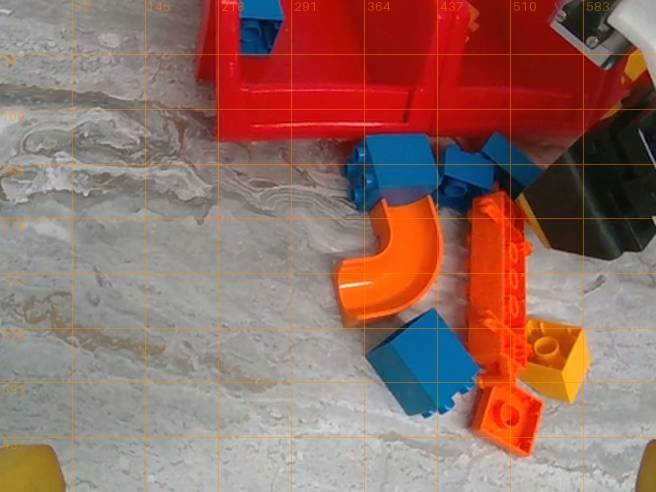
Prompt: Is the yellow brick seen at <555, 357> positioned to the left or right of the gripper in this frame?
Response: Right

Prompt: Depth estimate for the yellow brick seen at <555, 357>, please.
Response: 30.9 cm

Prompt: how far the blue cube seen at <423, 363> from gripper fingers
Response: 18.5 cm

